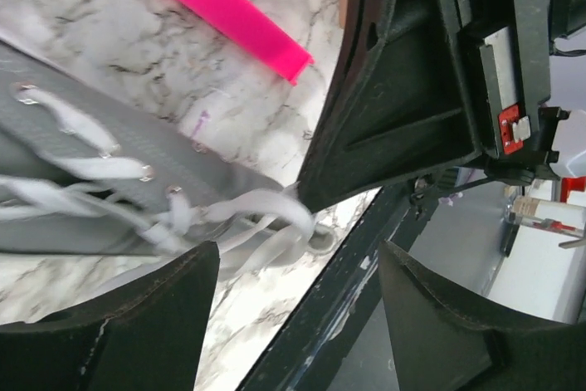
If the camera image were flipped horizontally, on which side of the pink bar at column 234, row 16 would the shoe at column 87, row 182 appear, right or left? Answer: right
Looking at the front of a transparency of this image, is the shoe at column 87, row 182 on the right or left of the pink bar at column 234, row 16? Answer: left
